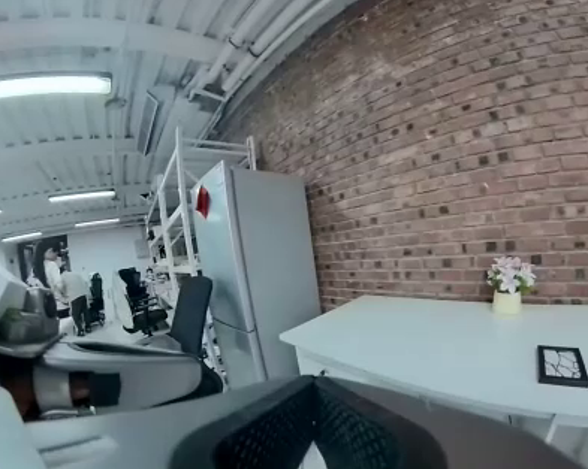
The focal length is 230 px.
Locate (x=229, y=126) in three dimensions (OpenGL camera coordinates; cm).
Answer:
(-68.0, 114.2, -228.4)

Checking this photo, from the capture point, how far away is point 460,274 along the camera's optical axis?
2.640 feet

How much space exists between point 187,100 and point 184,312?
1926 millimetres

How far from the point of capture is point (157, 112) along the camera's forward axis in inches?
81.17

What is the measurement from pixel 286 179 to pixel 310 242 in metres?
0.405

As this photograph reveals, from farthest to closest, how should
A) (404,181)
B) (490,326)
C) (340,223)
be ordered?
(340,223), (404,181), (490,326)

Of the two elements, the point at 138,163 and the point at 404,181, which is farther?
the point at 138,163

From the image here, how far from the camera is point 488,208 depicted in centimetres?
70.9

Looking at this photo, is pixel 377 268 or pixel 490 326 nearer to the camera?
pixel 490 326

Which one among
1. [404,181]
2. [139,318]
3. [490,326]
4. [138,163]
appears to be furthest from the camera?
[138,163]

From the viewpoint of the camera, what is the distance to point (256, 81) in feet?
6.041

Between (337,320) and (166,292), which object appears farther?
(166,292)

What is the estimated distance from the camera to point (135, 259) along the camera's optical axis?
15.275 ft

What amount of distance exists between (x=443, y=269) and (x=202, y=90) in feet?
7.417

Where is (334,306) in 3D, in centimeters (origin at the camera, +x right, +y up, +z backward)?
(25.9, -46.8, -139.0)

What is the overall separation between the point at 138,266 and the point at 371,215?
5380 mm

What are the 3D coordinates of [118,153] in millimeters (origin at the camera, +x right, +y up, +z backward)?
(-2529, 1232, -2848)

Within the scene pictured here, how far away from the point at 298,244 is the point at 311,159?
56.2 centimetres

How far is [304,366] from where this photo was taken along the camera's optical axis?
2.515 feet

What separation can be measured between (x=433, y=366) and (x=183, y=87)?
2809 mm

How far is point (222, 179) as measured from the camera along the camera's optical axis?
3.492 ft

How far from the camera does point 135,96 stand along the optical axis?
2022 millimetres

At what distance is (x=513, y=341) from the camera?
397 millimetres
